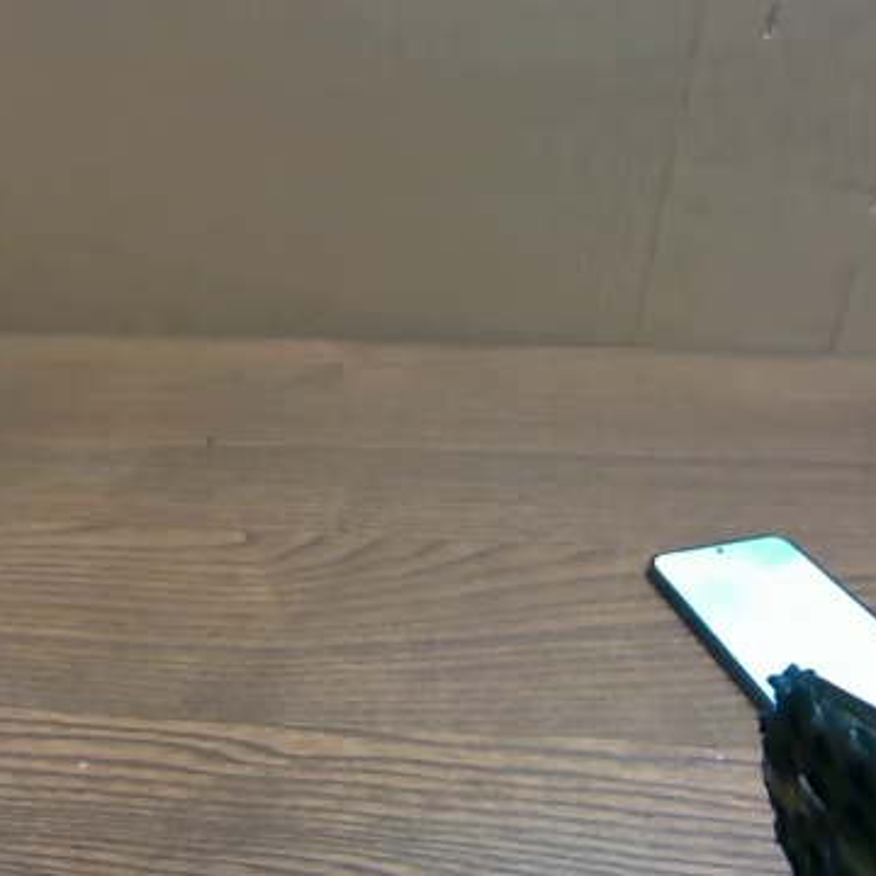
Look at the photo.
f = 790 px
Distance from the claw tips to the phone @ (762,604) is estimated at 12.2 inches.
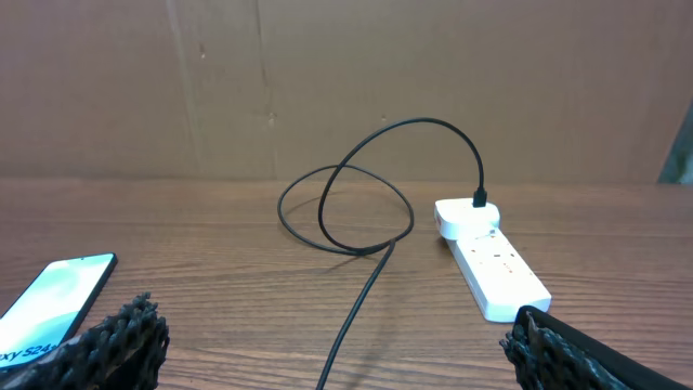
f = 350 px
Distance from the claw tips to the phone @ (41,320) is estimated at 15.2 inches.
